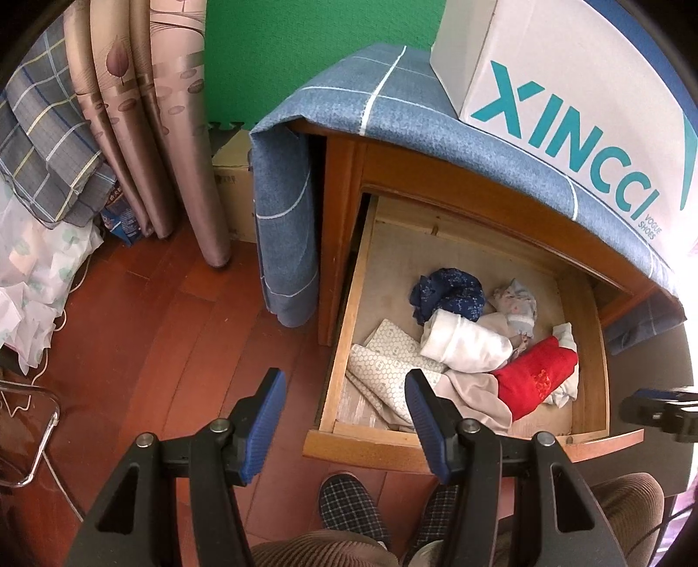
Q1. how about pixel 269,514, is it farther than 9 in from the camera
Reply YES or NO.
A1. YES

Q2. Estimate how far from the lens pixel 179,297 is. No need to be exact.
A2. 22 in

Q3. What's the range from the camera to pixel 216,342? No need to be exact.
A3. 21 in

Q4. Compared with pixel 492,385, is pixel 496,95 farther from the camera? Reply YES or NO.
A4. NO

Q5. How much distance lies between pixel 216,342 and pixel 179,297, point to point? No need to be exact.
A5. 6 in

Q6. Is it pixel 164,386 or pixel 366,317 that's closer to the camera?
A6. Pixel 366,317

